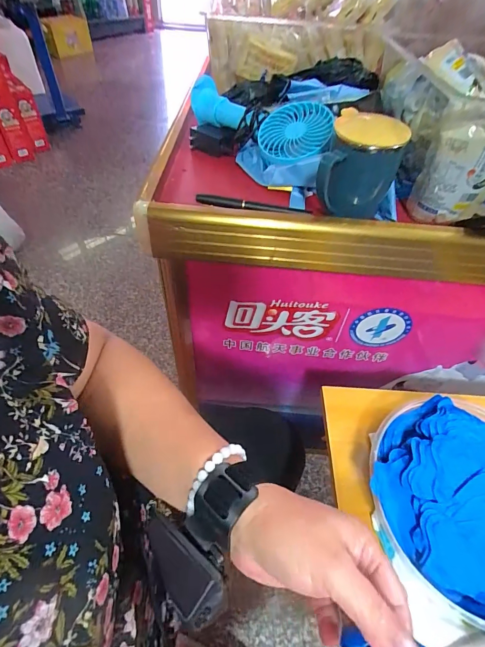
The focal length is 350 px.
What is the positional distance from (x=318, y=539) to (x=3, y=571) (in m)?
0.16

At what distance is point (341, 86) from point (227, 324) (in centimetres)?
40.1

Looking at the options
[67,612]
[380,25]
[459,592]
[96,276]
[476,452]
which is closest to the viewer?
[67,612]

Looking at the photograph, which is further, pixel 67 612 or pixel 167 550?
pixel 167 550

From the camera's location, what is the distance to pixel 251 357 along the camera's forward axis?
0.62 metres

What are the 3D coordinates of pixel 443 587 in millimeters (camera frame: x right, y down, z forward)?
(199, 261, 350)

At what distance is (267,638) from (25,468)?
0.76 m

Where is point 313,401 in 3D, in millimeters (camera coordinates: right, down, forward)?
(144, 158, 717)

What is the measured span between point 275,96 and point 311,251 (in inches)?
11.95

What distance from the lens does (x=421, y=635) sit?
1.123 feet

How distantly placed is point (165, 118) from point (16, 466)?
7.090 ft

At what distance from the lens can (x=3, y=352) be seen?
21.0cm

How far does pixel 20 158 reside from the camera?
1601mm

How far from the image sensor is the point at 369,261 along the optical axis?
1.402 feet

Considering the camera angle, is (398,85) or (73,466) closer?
(73,466)

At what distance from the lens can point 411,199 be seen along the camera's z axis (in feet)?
1.47

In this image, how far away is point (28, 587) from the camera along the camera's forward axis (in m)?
0.17

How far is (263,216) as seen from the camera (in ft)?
1.30

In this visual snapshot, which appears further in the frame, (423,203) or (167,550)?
(423,203)

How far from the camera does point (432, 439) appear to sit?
1.351 ft

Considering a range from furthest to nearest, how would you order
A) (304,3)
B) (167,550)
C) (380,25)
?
(304,3), (380,25), (167,550)

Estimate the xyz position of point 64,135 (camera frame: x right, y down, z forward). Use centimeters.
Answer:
(-89.7, -94.7, 178.3)

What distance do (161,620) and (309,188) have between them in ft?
1.63
